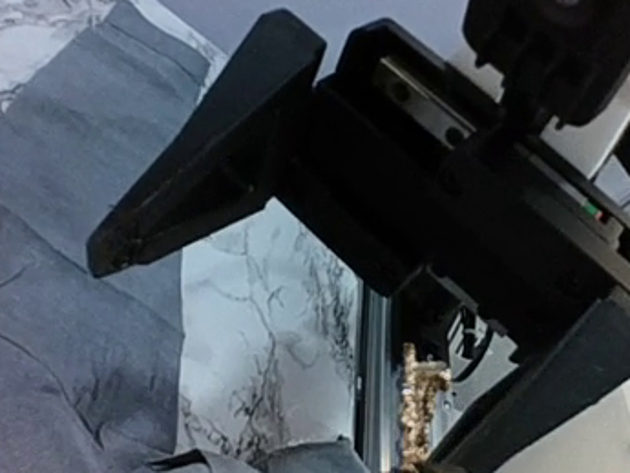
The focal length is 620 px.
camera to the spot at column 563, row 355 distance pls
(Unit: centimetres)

12.7 cm

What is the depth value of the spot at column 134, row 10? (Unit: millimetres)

555 mm

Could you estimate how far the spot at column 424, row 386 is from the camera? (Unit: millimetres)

97 mm

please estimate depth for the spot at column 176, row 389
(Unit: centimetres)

36.3 cm

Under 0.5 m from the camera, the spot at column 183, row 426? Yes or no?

yes

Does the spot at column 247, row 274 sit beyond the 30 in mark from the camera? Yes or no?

no

